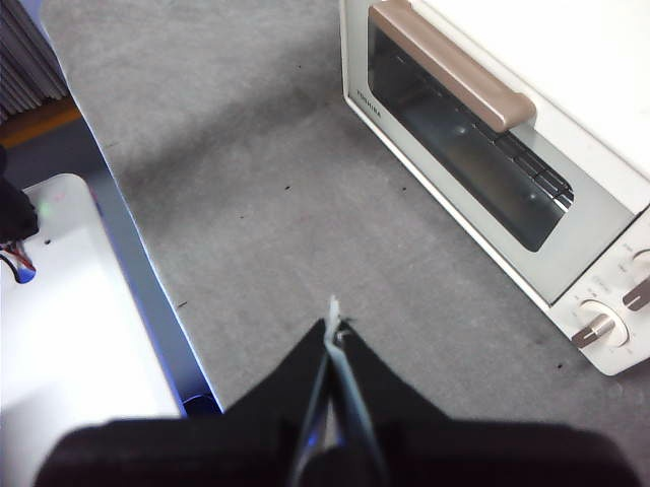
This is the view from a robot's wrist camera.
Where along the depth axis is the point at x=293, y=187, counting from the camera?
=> Roughly 48 cm.
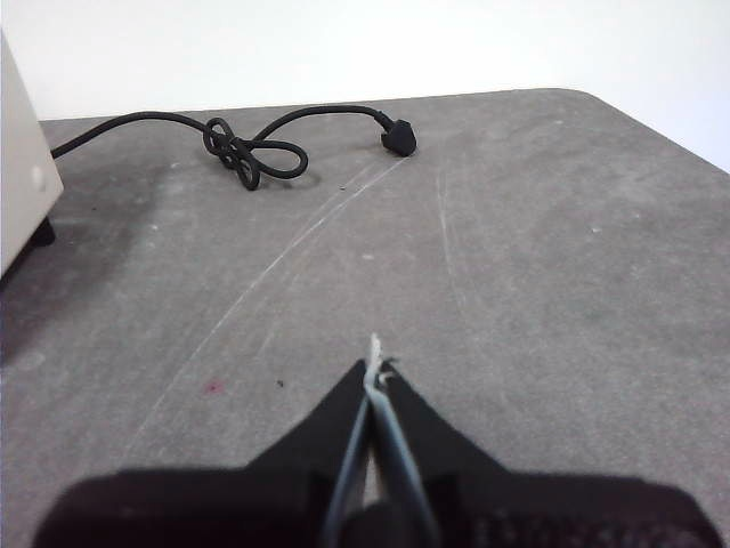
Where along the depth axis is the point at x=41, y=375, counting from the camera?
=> Roughly 29 cm.
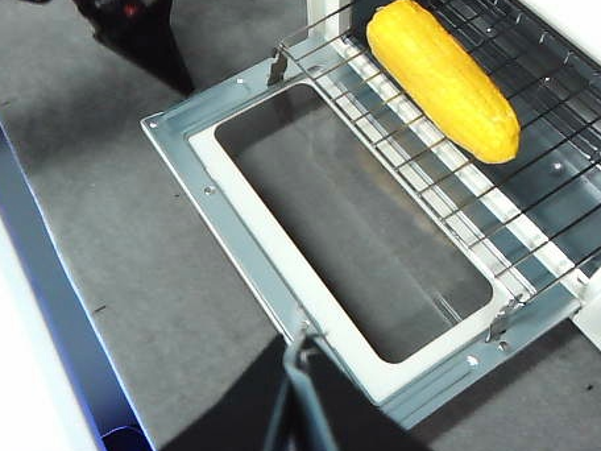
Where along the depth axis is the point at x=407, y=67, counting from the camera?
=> Roughly 39 cm.
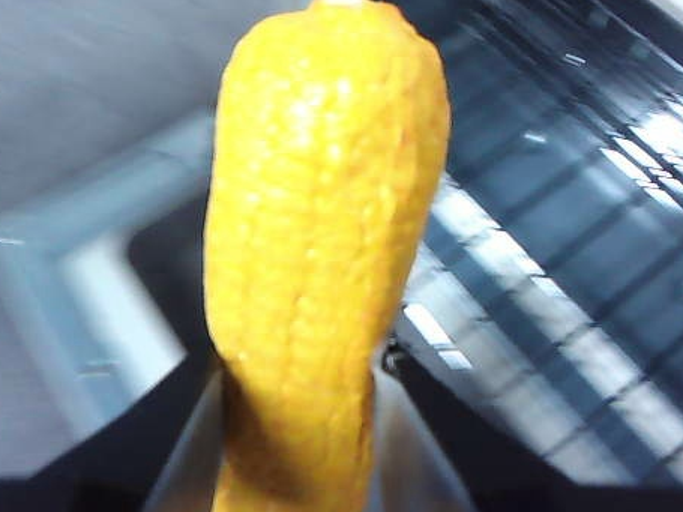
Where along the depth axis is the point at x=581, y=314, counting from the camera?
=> Roughly 30 cm.
